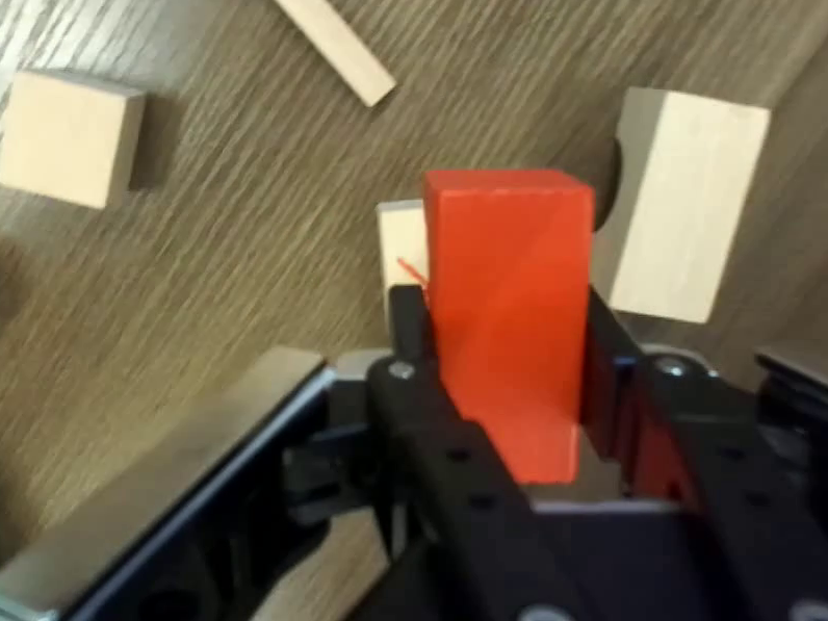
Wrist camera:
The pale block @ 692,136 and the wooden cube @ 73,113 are 0.16 metres apart.
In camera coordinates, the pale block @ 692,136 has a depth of 0.21 metres.
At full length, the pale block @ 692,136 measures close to 0.06 metres.
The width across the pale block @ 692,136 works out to 0.03 metres.
